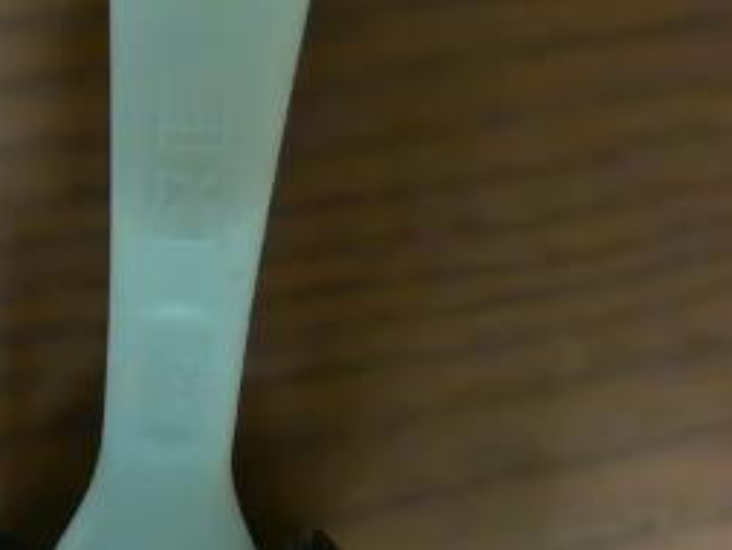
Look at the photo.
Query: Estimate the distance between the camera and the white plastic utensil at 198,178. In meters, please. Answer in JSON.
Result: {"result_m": 0.074}
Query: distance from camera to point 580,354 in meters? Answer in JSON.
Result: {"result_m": 0.100}
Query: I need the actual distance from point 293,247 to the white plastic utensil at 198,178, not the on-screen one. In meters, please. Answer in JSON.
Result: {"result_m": 0.018}
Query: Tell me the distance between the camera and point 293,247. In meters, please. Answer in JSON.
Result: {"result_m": 0.090}
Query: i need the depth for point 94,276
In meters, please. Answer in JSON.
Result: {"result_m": 0.087}
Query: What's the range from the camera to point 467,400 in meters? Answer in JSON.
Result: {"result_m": 0.099}
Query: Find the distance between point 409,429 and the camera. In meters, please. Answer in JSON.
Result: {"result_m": 0.098}
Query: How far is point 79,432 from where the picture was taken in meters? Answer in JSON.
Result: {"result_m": 0.090}
